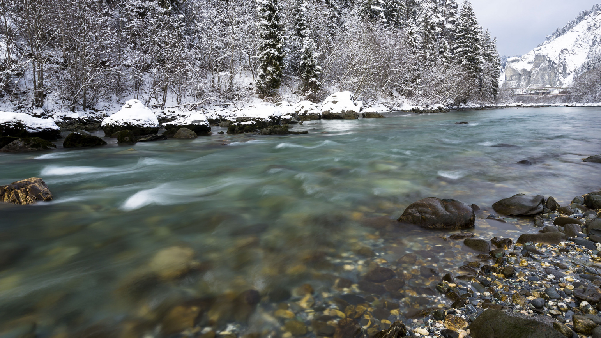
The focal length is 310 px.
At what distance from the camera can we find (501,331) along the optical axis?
1976 millimetres

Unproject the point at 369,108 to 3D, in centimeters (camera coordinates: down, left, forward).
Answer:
(-739, -838, 3734)

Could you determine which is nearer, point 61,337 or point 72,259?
point 61,337

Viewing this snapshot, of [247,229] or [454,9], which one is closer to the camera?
[247,229]

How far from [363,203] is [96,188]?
5.15 metres

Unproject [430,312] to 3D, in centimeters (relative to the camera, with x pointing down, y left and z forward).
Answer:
(109, -99, 238)

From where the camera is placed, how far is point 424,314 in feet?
7.74

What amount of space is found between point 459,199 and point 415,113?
105 ft

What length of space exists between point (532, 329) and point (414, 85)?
4379 centimetres

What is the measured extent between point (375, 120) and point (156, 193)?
21.0 metres

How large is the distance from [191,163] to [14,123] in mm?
8231

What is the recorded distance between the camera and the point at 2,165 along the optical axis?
8.28 m

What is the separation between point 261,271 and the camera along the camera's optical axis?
315 cm

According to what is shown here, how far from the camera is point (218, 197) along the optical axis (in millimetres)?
5701

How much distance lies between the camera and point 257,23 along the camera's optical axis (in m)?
29.1

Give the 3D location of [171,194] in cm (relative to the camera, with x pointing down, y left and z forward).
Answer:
(47, 236, 589)

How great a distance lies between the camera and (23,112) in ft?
57.3

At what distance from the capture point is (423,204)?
13.6 feet

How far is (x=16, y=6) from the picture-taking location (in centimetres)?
1768

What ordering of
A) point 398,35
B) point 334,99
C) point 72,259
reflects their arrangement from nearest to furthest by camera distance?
point 72,259, point 334,99, point 398,35

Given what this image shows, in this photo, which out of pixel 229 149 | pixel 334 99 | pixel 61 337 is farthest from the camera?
pixel 334 99

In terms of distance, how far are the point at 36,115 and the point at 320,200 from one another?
1906 cm
